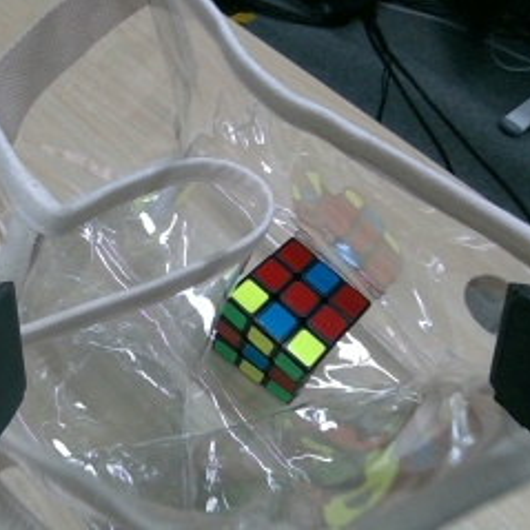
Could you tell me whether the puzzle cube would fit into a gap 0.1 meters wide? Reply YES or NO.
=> YES
